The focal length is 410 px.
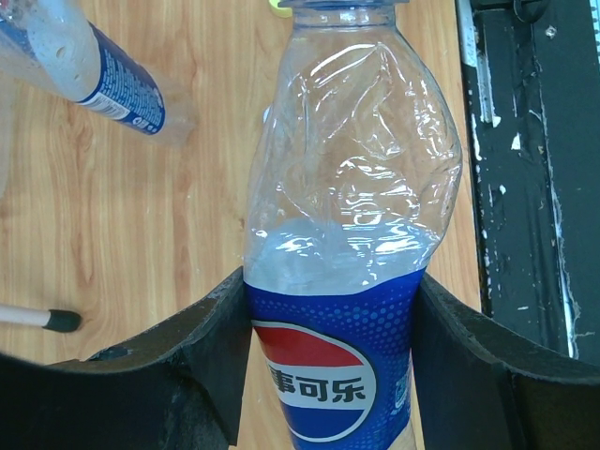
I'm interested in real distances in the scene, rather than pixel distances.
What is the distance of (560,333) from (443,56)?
26.6cm

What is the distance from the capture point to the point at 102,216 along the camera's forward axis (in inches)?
15.67

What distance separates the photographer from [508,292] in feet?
1.099

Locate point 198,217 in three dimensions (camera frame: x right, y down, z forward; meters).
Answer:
(-0.093, -0.006, 0.384)

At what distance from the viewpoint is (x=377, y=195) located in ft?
0.363

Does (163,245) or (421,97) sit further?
(163,245)

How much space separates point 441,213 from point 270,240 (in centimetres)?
5.1

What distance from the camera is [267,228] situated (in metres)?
0.114

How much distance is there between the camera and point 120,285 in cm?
39.0

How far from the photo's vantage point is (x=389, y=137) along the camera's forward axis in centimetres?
10.9

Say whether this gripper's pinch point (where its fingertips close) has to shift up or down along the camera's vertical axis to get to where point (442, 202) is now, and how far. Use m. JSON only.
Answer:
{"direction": "up", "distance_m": 0.026}

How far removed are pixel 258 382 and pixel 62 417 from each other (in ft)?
1.113

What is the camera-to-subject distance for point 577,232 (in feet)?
1.076

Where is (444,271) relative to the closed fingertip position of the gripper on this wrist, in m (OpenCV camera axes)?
(0.114, 0.022, 0.196)

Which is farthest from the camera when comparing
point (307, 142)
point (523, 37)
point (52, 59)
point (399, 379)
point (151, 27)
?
point (151, 27)

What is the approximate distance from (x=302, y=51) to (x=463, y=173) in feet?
0.940

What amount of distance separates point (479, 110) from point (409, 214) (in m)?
0.290

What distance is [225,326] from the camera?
3.93 inches

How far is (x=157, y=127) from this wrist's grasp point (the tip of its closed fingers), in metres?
0.232

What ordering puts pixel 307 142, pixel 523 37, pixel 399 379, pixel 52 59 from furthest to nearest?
pixel 523 37 > pixel 52 59 > pixel 399 379 > pixel 307 142

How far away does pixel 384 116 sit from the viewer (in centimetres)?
10.7

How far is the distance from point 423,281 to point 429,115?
0.050 metres

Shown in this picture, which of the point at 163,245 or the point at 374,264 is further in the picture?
the point at 163,245

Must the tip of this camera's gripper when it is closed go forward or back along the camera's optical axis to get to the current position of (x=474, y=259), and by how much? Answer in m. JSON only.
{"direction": "forward", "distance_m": 0.193}

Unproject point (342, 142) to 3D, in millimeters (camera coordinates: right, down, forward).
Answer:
(11, -22, 107)

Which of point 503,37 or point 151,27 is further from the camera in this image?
point 151,27

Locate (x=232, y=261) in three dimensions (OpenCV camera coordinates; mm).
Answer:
(-61, 33, 375)
